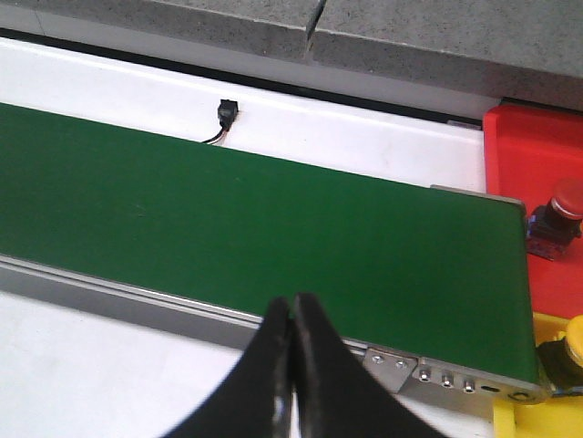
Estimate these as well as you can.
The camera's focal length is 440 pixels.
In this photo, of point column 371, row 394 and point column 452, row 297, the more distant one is point column 452, row 297.
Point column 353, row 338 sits 11.4 inches from the camera.
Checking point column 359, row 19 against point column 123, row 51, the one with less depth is point column 359, row 19.
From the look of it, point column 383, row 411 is 2.6 inches from the camera.
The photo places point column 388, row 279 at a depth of 12.5 inches.
